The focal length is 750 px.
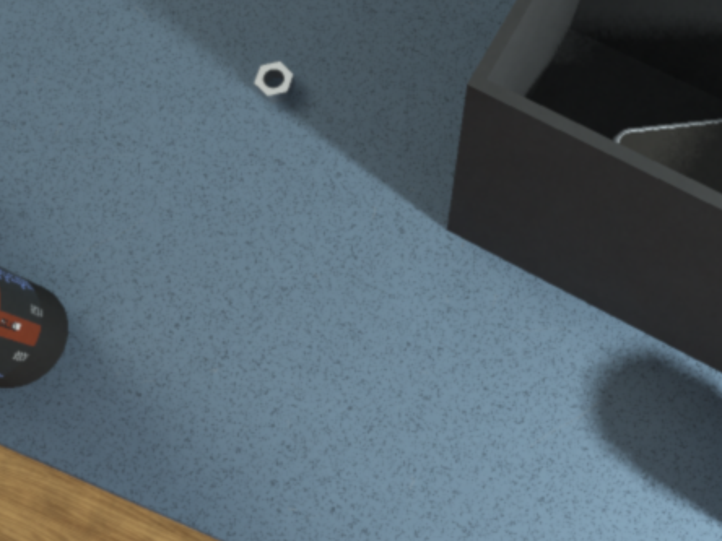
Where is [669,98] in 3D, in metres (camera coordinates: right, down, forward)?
(0.237, -0.133, 0.559)

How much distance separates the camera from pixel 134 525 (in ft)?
4.065

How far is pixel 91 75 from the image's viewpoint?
59.9 cm

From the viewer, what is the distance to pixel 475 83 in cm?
33.6

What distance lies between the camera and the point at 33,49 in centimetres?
60.8

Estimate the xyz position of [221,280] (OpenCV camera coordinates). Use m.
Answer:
(-0.100, 0.007, 0.551)

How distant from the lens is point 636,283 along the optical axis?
0.443 meters

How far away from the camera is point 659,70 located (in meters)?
0.566

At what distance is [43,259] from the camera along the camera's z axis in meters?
0.564

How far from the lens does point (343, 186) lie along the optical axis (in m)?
0.563
